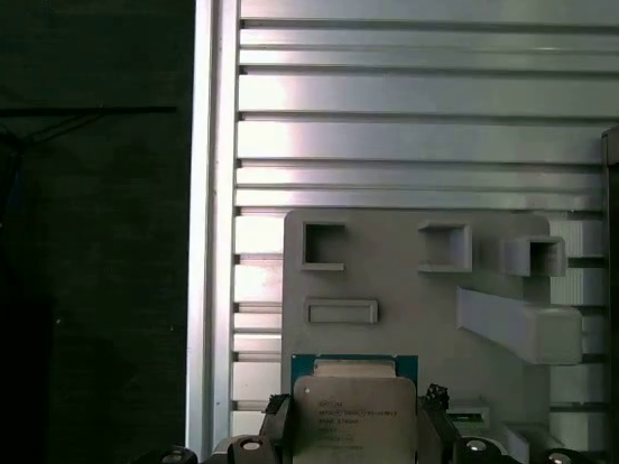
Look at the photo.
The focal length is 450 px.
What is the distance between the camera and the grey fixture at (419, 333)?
about 353 millimetres

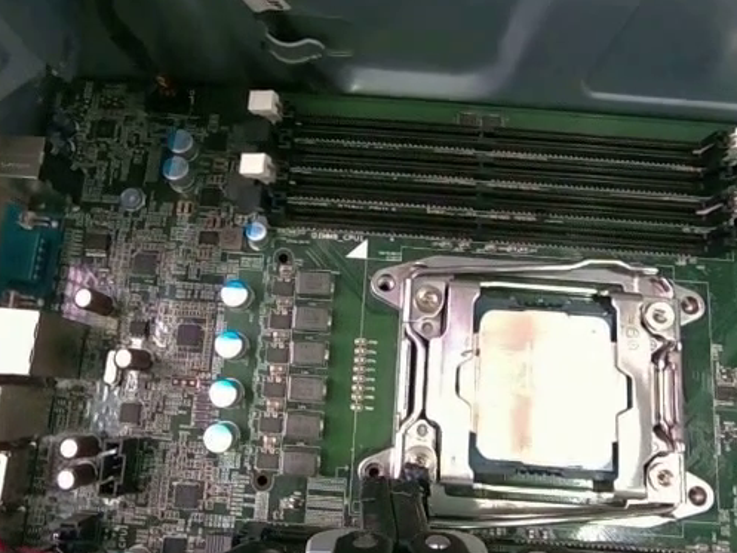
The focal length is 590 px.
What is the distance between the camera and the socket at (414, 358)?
about 175 millimetres

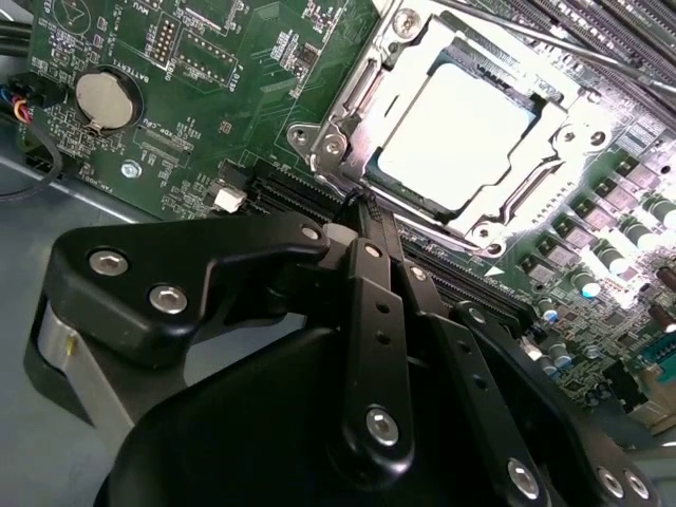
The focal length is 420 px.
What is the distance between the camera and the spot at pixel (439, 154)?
about 151 millimetres

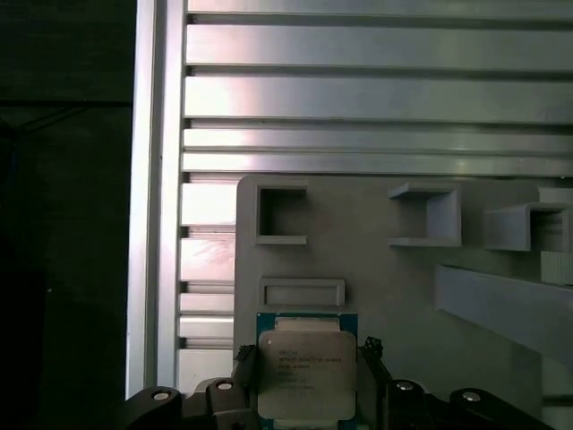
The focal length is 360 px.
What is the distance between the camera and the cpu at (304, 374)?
about 152 millimetres

